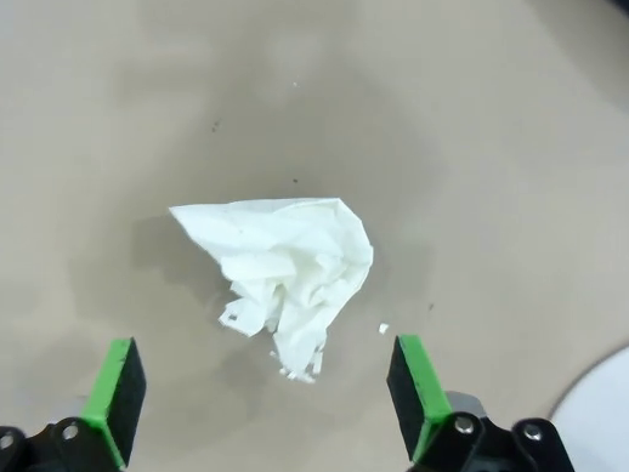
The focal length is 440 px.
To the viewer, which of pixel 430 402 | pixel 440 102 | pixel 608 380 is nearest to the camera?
pixel 430 402

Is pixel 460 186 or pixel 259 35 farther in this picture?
pixel 460 186

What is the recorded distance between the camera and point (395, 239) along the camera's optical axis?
18.4 centimetres

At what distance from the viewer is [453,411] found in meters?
0.099

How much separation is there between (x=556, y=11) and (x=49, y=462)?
240 millimetres

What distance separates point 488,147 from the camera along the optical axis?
0.176m

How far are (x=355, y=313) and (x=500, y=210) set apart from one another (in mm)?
81

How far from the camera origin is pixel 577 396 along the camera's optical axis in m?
0.237

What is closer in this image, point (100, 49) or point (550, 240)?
point (100, 49)

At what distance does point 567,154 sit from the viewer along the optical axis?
0.602 feet

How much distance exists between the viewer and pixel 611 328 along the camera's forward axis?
0.231 metres

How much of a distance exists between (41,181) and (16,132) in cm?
2.3

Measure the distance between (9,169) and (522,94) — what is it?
0.217 meters

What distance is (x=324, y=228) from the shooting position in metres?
0.152

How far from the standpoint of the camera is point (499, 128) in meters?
0.174

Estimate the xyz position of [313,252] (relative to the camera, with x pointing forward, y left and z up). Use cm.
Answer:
(15.4, 0.0, -0.6)

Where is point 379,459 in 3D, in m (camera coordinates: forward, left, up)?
(0.233, -0.038, -0.130)
